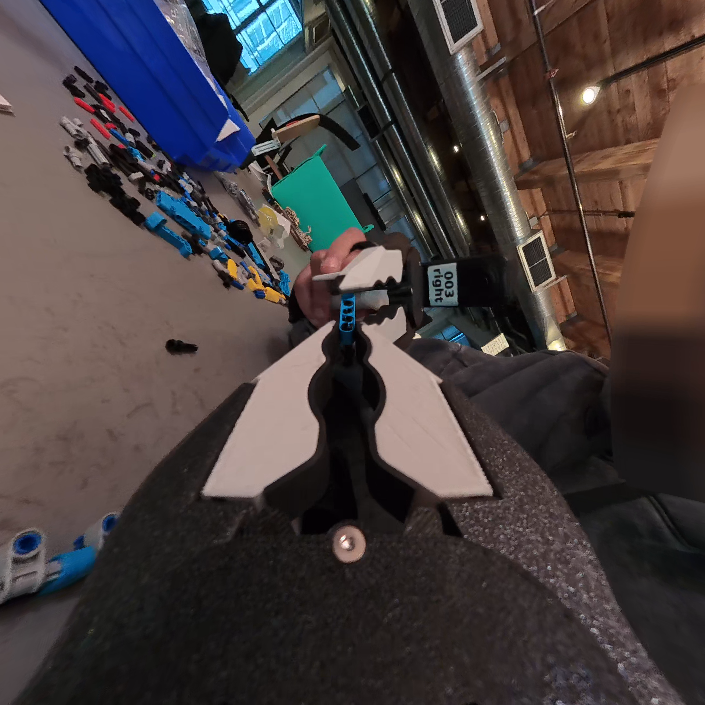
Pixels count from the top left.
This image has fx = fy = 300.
- 270 millimetres: is the point at column 8, row 277 farther than that from the camera? (yes/no)
- No.
- the depth at the point at column 57, row 182? Report lengths in millimetres. Reply in plain English.
- The camera depth at the point at column 57, row 182 is 190 millimetres.
- Please compute the straight-line distance between the point at column 261, row 60 and the point at column 510, row 486. Report lengths in millimetres. Reply in plain English.
- Measured in 3D, the distance from the point at column 261, row 60 to the point at column 510, row 486 is 7023 millimetres.
- What distance is the point at column 261, row 60 from the camera at? Report lengths in millimetres. Reply in plain English.
- Along the camera's viewing axis, the point at column 261, row 60 is 4896 millimetres out.
- In terms of depth, which comes first from the camera: the point at column 155, row 184 or the point at column 35, row 608? Reply in plain English.
- Between the point at column 155, row 184 and the point at column 35, row 608, the one more in the foreground is the point at column 35, row 608.
- Going by depth from the camera, is the point at column 595, row 526 the nearer one relative to the point at column 510, row 486? (yes/no)
- No.
- what is distance between the point at column 35, row 608 and the point at column 155, row 184
Report lengths in millimetres. Reply in plain English.
- The vector from the point at column 35, row 608 to the point at column 155, row 184 has a length of 358 millimetres.
